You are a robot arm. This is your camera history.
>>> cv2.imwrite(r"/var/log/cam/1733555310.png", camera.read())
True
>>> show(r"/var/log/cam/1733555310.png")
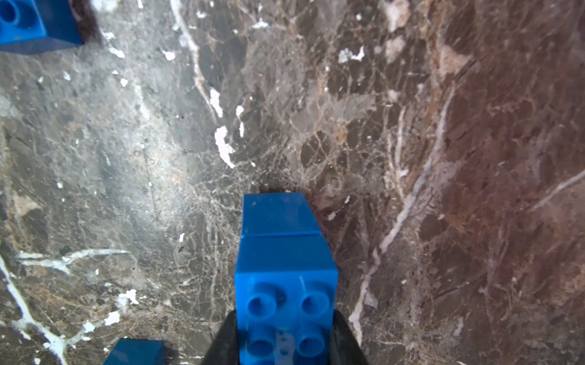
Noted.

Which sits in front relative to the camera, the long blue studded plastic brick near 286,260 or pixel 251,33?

the long blue studded plastic brick near 286,260

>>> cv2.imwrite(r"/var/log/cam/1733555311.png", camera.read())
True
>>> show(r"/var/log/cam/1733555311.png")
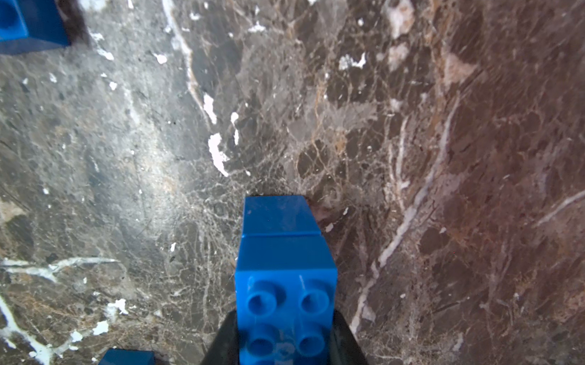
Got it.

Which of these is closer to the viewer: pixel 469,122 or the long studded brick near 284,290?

the long studded brick near 284,290

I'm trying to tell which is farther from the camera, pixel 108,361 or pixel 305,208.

pixel 108,361

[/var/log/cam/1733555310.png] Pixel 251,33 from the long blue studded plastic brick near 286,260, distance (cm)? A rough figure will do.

10 centimetres

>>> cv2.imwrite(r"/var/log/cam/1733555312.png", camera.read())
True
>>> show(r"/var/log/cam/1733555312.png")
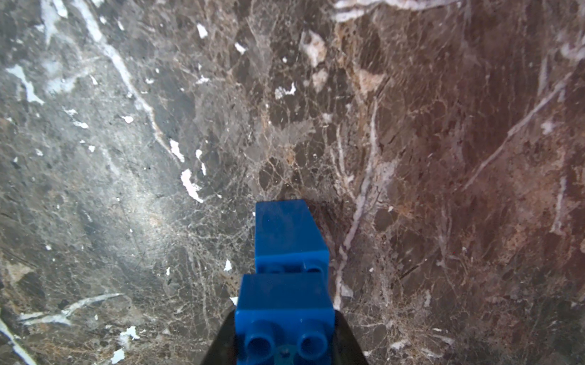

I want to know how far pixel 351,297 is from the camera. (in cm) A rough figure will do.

19 centimetres

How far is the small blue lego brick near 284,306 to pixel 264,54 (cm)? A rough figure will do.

11 centimetres

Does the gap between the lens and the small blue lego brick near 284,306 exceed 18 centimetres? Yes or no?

no

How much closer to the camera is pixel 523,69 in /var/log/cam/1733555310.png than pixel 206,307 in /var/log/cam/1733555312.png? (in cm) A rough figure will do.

5 centimetres

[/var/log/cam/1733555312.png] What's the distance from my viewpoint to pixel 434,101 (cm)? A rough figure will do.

15 centimetres

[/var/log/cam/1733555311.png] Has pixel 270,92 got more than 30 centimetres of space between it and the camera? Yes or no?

no

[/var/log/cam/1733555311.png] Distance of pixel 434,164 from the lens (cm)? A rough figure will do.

13 centimetres

